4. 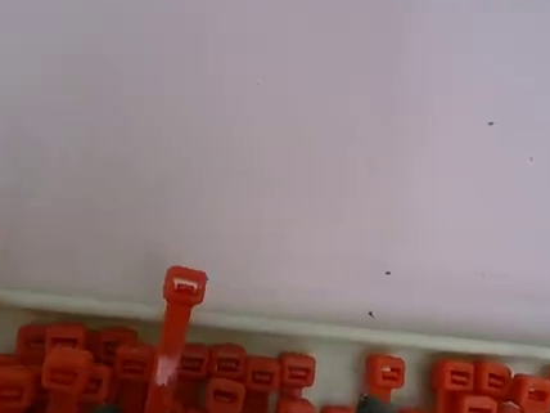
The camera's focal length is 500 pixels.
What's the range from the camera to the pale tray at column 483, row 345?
Relative to the camera, the pale tray at column 483, row 345 sits at a depth of 140 millimetres.
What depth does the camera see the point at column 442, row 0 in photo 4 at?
The distance between the lens and the point at column 442, row 0 in photo 4 is 175 millimetres.
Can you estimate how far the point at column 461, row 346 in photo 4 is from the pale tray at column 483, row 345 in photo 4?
The 3D distance between the pale tray at column 483, row 345 in photo 4 and the point at column 461, row 346 in photo 4 comes to 7 millimetres.
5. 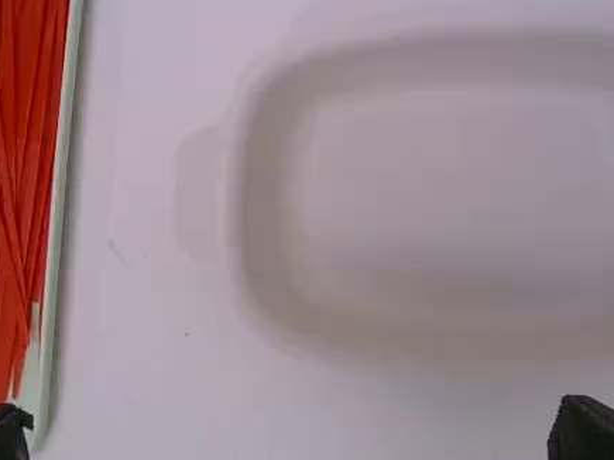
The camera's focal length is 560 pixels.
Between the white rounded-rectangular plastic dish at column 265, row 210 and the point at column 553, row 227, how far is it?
The distance separating the point at column 553, row 227 and the white rounded-rectangular plastic dish at column 265, row 210 is roughly 130 millimetres.
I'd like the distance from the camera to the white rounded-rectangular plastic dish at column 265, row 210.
The depth at the white rounded-rectangular plastic dish at column 265, row 210 is 265 millimetres.
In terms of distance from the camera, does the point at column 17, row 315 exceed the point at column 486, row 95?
yes
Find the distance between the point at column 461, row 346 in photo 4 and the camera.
The point at column 461, row 346 in photo 4 is at a depth of 138 millimetres.
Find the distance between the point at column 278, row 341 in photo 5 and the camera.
The range from the camera to the point at column 278, row 341 in photo 5 is 274 millimetres.
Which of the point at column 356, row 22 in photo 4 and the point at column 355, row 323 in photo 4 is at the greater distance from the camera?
When the point at column 356, row 22 in photo 4 and the point at column 355, row 323 in photo 4 are compared by camera distance, the farther is the point at column 356, row 22 in photo 4.
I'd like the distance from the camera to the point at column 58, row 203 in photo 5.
The depth at the point at column 58, row 203 in photo 5 is 302 millimetres.
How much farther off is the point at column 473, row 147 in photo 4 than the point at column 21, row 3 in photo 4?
Relative to the point at column 21, row 3 in photo 4, the point at column 473, row 147 in photo 4 is further back by 26 millimetres.
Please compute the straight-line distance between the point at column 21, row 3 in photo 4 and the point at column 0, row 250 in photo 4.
A straight line from the point at column 21, row 3 in photo 4 to the point at column 0, row 250 in photo 4 would be 70 millimetres long.
